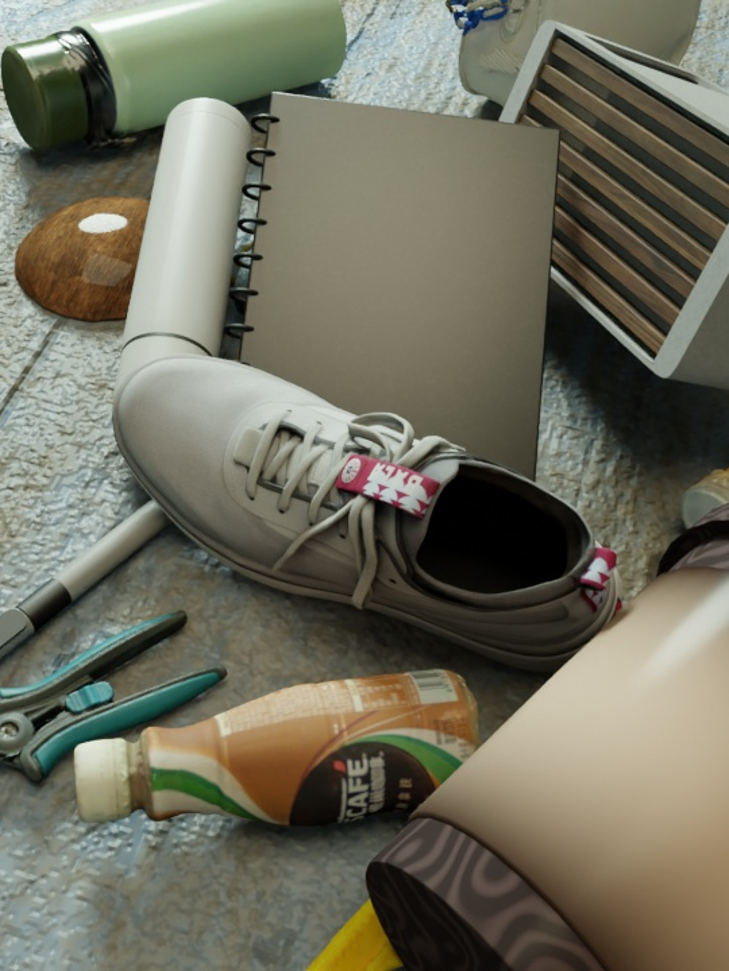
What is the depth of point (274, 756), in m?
0.490
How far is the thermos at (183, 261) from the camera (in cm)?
69.6
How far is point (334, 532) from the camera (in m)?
0.512
